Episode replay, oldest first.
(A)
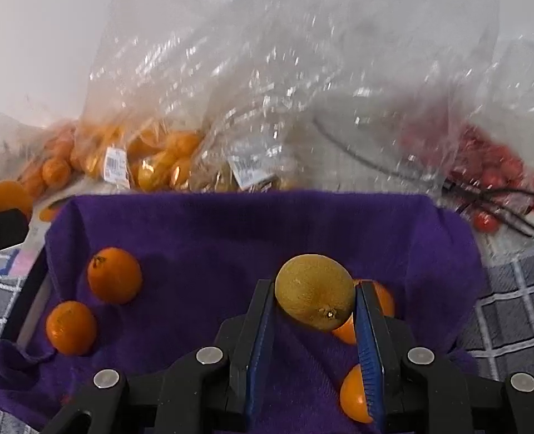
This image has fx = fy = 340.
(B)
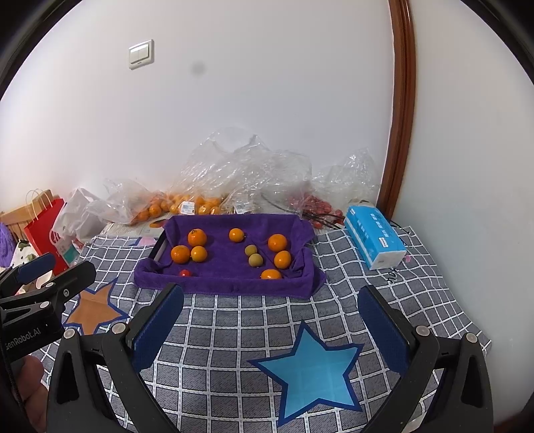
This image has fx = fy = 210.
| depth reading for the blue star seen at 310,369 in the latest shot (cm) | 23.3 |
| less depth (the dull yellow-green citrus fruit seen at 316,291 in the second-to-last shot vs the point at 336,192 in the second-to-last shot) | dull yellow-green citrus fruit seen at 316,291 in the second-to-last shot |
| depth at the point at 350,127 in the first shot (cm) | 23.3 |
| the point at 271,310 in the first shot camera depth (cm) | 10.4 |
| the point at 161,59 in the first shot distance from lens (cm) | 29.5 |
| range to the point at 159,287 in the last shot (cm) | 34.4 |
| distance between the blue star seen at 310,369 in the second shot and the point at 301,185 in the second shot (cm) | 37.5 |
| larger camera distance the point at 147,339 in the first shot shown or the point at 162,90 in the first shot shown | point at 162,90 in the first shot shown |
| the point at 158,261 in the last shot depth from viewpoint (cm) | 40.1 |
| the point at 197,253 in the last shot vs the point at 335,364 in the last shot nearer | point at 335,364 in the last shot |
